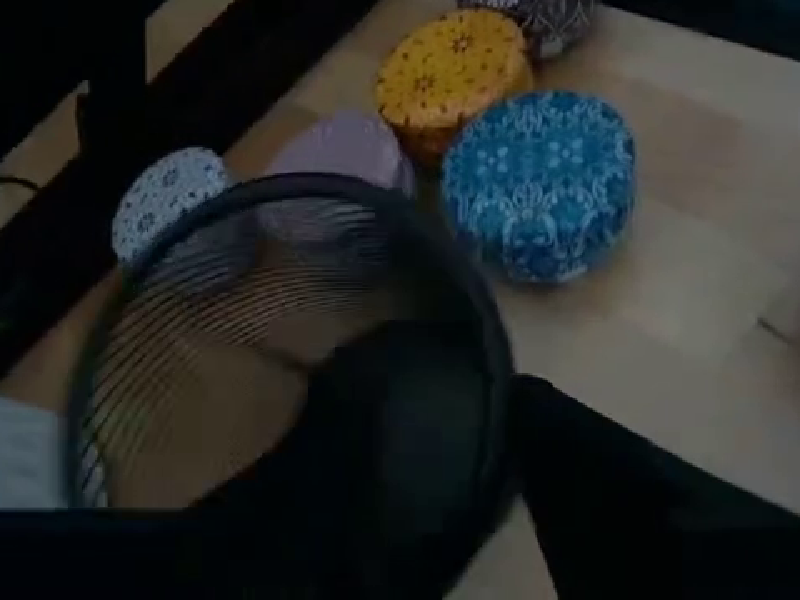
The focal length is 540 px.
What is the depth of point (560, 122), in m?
0.176
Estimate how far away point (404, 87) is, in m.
0.217
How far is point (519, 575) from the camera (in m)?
0.164
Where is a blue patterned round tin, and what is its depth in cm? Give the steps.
Position in the image: (542, 157)
Endpoints: (442, 187), (634, 187)
Span in pixels = 634 − 442 = 192 px
Real span ≈ 6.0 cm
Distance from the camera = focal length × real span ÷ span in pixels = 540 × 6.0 ÷ 192 = 16.9 cm
